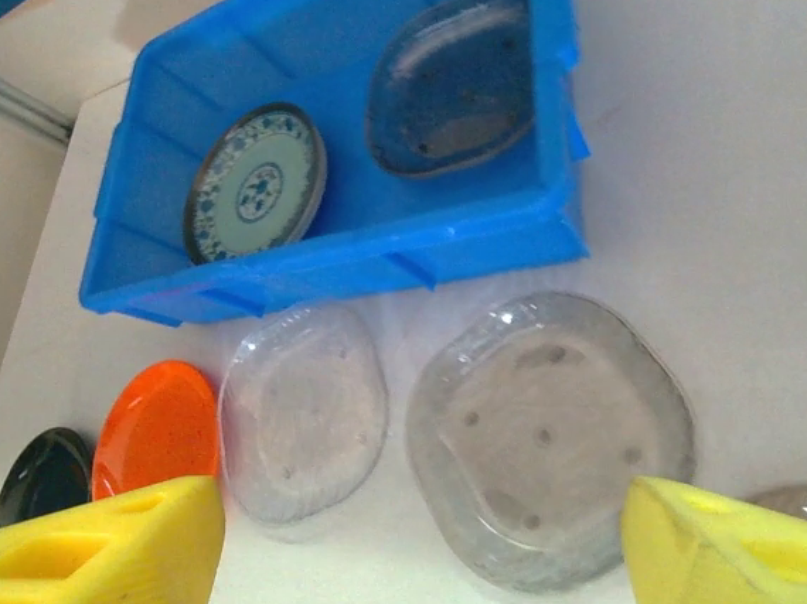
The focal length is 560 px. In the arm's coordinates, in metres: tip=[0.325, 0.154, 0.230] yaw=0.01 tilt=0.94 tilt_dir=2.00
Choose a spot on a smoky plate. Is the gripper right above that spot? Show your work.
Smoky plate: at (548, 434)
Where the gripper would land: (637, 514)
Gap right in the picture ≈ -0.042 m
Gap up in the picture ≈ 0.040 m
Picture right, in the arm's axes = (cos(yaw), sin(yaw)) = (cos(0.01), sin(0.01)) = (1.000, 0.010)
Picture up, in the arm's axes = (-sin(yaw), cos(yaw)) = (-0.010, 1.000)
Move = gap right × picture right + gap up × picture up = -0.042 × (1.000, 0.010) + 0.040 × (-0.010, 1.000) = (-0.042, 0.040) m
New position = tip + move = (0.325, 0.154) + (-0.042, 0.040) = (0.283, 0.194) m
Length of the move = √((-0.042)² + 0.040²) = 0.058 m
Lined up (within 0.02 m)? 0.058 ≥ 0.02, so no
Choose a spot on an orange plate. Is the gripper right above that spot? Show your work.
Orange plate: at (156, 427)
Where the gripper would land: (637, 514)
Gap right in the picture ≈ -0.366 m
Gap up in the picture ≈ 0.066 m
Picture right, in the arm's axes = (cos(yaw), sin(yaw)) = (cos(0.01), sin(0.01)) = (1.000, 0.010)
Picture up, in the arm's axes = (-sin(yaw), cos(yaw)) = (-0.010, 1.000)
Move = gap right × picture right + gap up × picture up = -0.366 × (1.000, 0.010) + 0.066 × (-0.010, 1.000) = (-0.367, 0.062) m
New position = tip + move = (0.325, 0.154) + (-0.367, 0.062) = (-0.042, 0.216) m
Length of the move = √((-0.367)² + 0.062²) = 0.372 m
Lined up (within 0.02 m)? 0.372 ≥ 0.02, so no
